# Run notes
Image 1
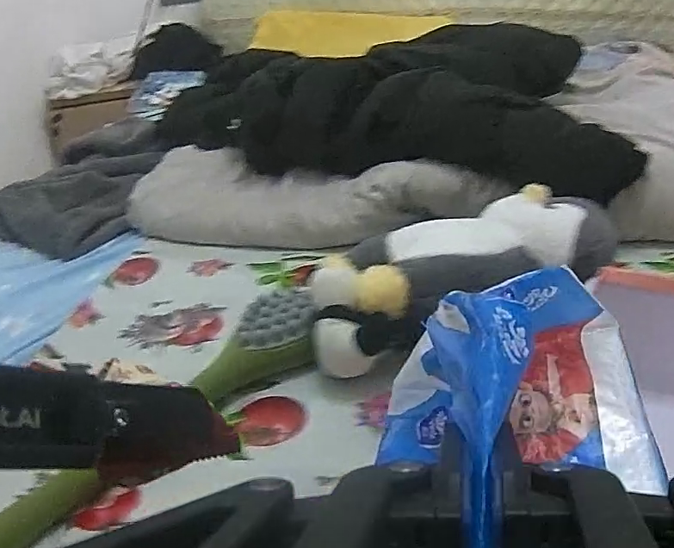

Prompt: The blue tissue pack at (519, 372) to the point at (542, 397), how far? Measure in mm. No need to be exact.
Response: 8 millimetres.

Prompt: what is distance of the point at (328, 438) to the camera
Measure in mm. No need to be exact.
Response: 536 millimetres.

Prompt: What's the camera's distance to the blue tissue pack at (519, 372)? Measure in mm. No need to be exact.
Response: 141 millimetres.

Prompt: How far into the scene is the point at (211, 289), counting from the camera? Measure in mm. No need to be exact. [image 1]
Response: 776 millimetres.

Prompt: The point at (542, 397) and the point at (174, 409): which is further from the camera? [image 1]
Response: The point at (174, 409).

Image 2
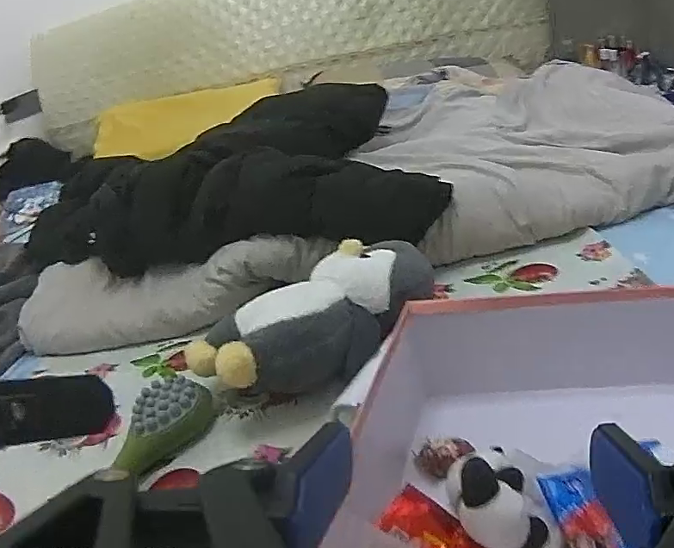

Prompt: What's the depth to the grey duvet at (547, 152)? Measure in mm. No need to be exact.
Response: 1081 millimetres.

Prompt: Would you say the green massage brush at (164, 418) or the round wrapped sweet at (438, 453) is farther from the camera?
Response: The green massage brush.

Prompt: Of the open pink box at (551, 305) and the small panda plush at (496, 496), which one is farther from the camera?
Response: The open pink box.

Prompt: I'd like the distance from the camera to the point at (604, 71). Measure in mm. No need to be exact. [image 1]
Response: 1153 millimetres.

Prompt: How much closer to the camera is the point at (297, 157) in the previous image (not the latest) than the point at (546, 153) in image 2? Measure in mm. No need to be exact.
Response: 153 millimetres.

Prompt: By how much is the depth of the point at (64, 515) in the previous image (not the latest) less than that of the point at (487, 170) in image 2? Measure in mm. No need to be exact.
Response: 515 millimetres.

